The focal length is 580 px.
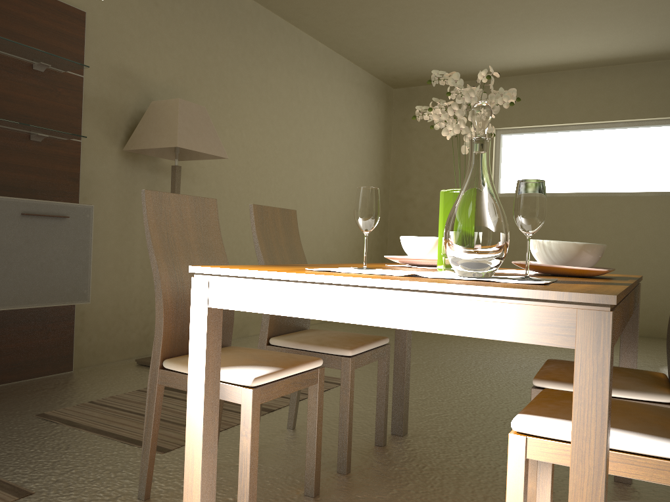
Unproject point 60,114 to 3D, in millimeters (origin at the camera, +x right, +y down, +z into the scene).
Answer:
(-1658, -823, 3518)

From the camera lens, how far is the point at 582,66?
6.57 meters

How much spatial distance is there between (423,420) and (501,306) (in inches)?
76.5

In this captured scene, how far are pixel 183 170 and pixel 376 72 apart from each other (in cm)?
350

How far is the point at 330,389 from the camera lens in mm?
3479

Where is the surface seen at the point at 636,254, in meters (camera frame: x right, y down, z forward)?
(3.30, 0.04, 6.38)

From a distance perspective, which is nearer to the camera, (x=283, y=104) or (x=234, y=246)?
(x=234, y=246)

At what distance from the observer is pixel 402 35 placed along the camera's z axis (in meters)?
5.84

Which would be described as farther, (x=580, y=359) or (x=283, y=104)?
(x=283, y=104)

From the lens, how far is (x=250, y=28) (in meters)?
5.13

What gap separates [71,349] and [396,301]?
10.0 ft

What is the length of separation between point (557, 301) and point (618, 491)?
1.46 m

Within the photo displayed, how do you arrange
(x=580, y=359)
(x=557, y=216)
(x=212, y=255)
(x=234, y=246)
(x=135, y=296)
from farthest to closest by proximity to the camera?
(x=557, y=216) → (x=234, y=246) → (x=135, y=296) → (x=212, y=255) → (x=580, y=359)

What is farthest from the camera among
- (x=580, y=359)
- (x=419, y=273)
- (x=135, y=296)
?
(x=135, y=296)

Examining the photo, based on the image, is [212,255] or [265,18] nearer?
[212,255]

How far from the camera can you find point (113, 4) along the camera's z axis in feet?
12.7

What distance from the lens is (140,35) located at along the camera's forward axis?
4.07 m

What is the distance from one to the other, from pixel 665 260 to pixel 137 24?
5.64 metres

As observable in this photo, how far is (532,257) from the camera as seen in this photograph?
6913mm

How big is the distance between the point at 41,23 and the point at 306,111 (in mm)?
2945

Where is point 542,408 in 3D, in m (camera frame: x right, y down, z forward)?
(0.51, 0.39, 1.43)

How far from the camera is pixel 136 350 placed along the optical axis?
415 centimetres

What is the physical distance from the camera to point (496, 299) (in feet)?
3.71
